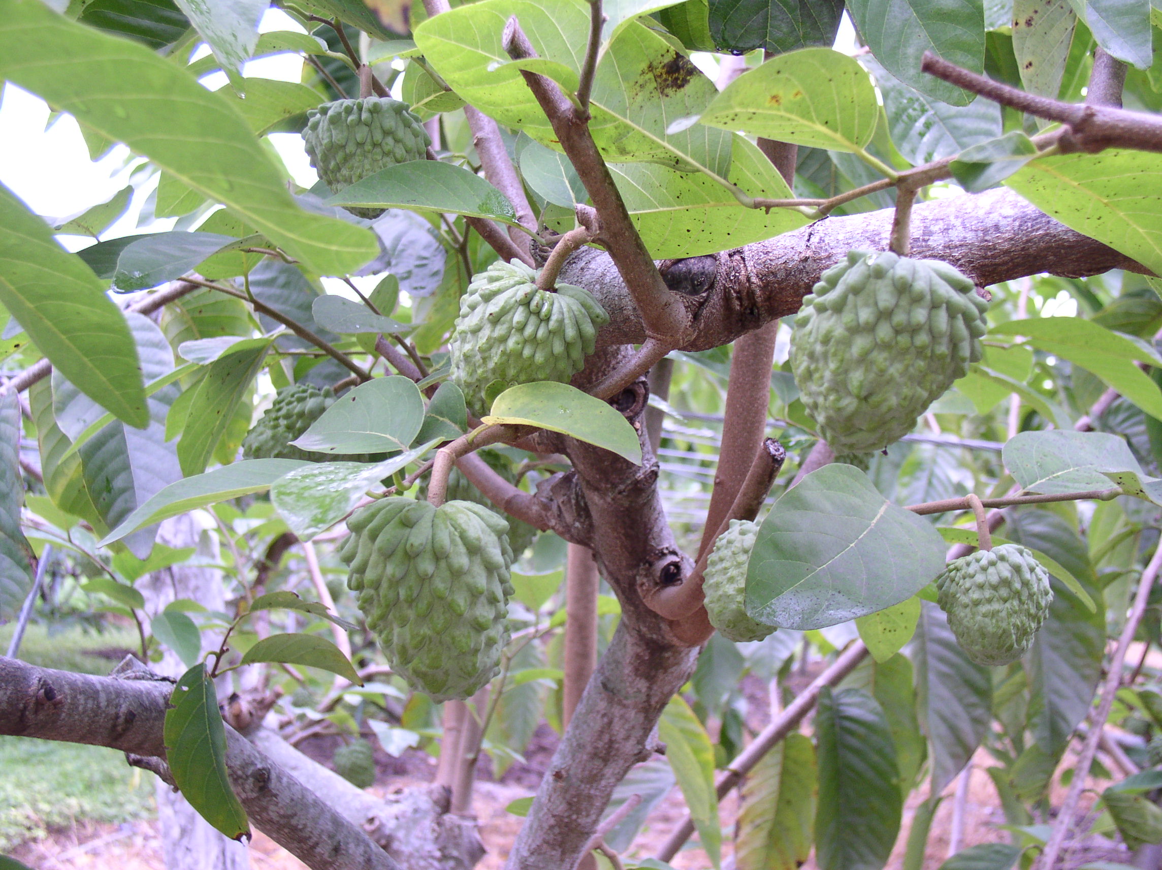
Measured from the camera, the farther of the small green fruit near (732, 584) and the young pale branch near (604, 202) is the small green fruit.
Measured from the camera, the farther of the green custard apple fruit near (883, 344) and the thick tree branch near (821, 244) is the thick tree branch.
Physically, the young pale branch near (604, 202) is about 17.1 centimeters in length.
